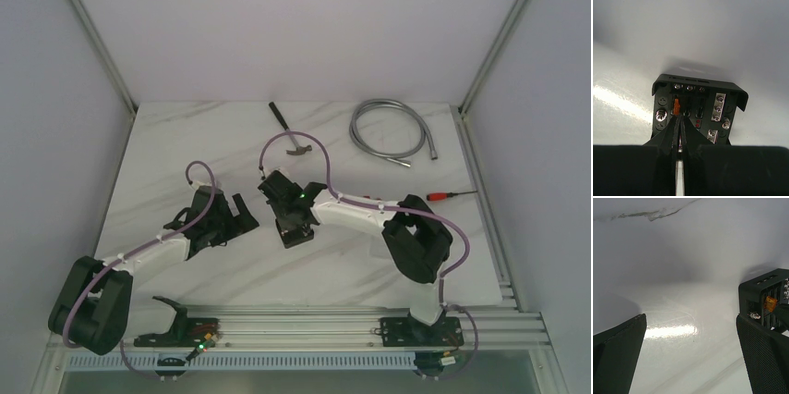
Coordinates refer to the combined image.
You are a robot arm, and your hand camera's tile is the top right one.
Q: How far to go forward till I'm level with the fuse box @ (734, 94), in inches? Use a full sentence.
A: Measured along the approach axis, the fingertips are short of the fuse box @ (734, 94) by 1.0 inches.
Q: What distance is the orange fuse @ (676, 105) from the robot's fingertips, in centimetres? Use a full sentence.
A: Distance from the claw tips to the orange fuse @ (676, 105) is estimated at 1.4 centimetres.
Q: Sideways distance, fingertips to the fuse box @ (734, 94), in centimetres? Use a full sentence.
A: The arm's lateral step to align the jaws with the fuse box @ (734, 94) is 5.7 centimetres right.
